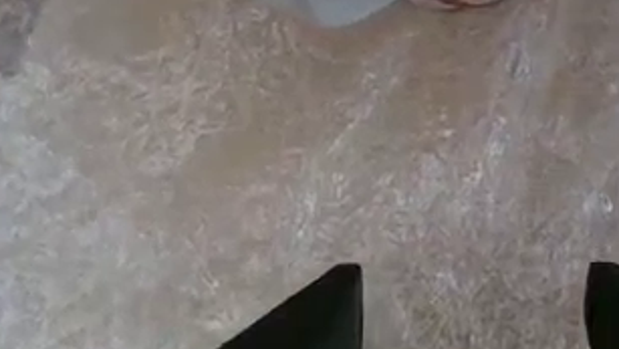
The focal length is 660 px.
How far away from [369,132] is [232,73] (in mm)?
40

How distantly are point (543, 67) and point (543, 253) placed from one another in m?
0.051

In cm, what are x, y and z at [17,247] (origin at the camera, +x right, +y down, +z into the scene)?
(-7.2, 1.8, 17.8)

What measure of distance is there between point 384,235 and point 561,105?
6.0 centimetres

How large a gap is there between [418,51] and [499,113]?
2.8 cm

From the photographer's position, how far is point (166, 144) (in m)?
0.179

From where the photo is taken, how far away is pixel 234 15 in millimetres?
183

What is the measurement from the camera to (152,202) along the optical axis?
177mm

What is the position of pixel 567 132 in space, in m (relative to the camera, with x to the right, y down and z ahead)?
(0.070, -0.012, 0.169)

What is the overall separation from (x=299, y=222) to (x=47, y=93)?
0.074m

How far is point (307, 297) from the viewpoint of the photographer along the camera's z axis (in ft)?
0.296

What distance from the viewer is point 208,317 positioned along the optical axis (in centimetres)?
17.0

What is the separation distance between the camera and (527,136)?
0.557 feet

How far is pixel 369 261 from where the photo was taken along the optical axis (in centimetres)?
16.9

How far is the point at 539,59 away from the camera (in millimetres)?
173

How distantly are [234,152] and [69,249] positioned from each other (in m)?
0.048

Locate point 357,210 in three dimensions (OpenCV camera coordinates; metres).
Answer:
(0.013, 0.009, 0.171)

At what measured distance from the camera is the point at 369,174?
173 mm
